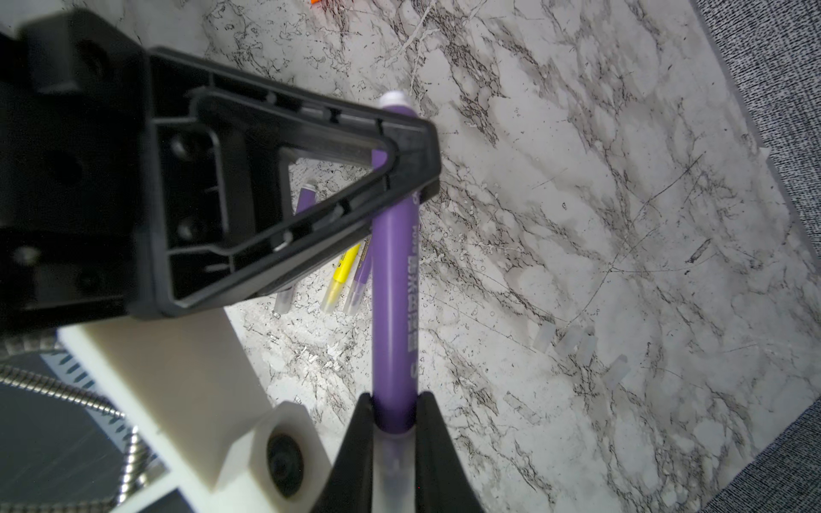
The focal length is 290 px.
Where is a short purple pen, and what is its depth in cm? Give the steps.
Location: (394, 241)
Edge pixels: (373, 312), (417, 313)
Size in the image = sqrt((417 - 373)**2 + (313 - 312)**2) = 44 px
Real size ~ 1.4 cm
Distance from the camera = focal length * real size / size in the image = 290 * 1.4 / 44 = 9.2 cm
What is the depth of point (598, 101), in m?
0.36
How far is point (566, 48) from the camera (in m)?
0.35
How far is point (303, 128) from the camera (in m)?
0.09
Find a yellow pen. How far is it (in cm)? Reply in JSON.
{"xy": [332, 293], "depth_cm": 31.4}
